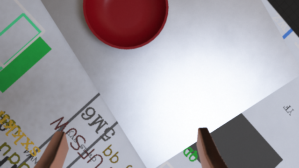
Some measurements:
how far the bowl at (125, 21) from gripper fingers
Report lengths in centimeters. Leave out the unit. 24.7
